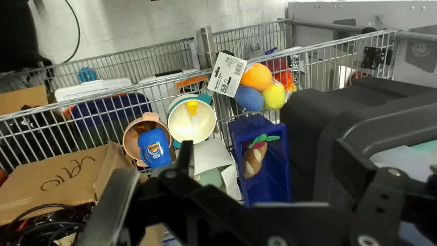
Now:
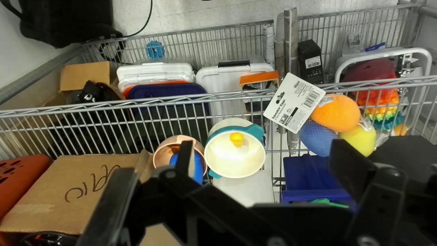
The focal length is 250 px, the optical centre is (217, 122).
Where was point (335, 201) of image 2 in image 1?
[271, 134]
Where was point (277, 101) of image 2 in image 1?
[215, 75]
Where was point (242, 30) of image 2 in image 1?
[169, 47]
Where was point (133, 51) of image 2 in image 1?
[63, 77]
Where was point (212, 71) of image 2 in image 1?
[151, 81]
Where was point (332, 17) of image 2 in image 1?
[236, 31]
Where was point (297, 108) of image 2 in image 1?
[230, 77]
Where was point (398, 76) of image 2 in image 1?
[290, 67]
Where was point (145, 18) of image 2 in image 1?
[73, 46]
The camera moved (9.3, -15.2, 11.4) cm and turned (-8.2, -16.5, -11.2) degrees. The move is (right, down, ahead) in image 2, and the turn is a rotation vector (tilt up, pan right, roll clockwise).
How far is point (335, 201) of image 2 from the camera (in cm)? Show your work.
In image 1: (271, 134)
Lens distortion: small
Without the rotation = (271, 134) rotated by (8.2, 16.5, 11.2) degrees = (353, 117)
Parallax in y = 117 - 201 = -84 px
Pixels from centre = 117 - 122 = -5 px
Depth = (focal length * move down - pixels from centre * move ahead) / parallax = (250 * (-15.2) - (-5) * 11.4) / (-84) = (-3800 - (-57)) / (-84) = -3743 / (-84) = 44.6 cm
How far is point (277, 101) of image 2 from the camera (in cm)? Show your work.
In image 1: (215, 75)
Lens distortion: small
Without the rotation = (215, 75) rotated by (8.2, 16.5, 11.2) degrees = (304, 41)
Parallax in y = 41 - 101 = -60 px
Pixels from centre = 41 - 122 = -81 px
Depth = (focal length * move down - pixels from centre * move ahead) / parallax = (250 * (-15.2) - (-81) * 11.4) / (-60) = (-3800 - (-923.4)) / (-60) = -2876.6 / (-60) = 47.9 cm
